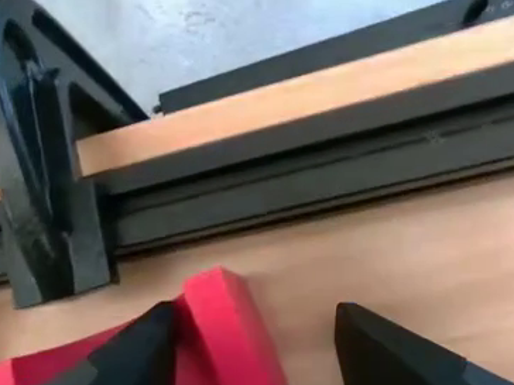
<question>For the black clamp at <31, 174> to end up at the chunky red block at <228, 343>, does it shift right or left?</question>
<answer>right</answer>
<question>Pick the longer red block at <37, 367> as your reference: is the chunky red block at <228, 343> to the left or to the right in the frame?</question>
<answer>right</answer>
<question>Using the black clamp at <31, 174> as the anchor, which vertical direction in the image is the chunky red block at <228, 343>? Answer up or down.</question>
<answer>down</answer>
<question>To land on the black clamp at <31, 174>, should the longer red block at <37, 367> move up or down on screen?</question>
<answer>up</answer>
